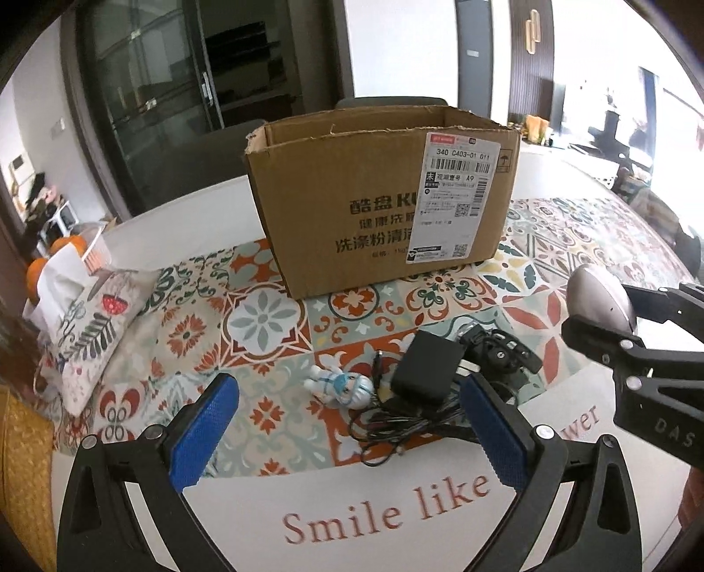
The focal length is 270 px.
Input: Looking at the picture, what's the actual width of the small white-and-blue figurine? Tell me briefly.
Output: Just about 2 centimetres.
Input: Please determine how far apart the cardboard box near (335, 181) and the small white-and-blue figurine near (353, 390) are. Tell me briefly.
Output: Close to 15 centimetres.
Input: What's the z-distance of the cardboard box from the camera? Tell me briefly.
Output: Close to 18 centimetres.
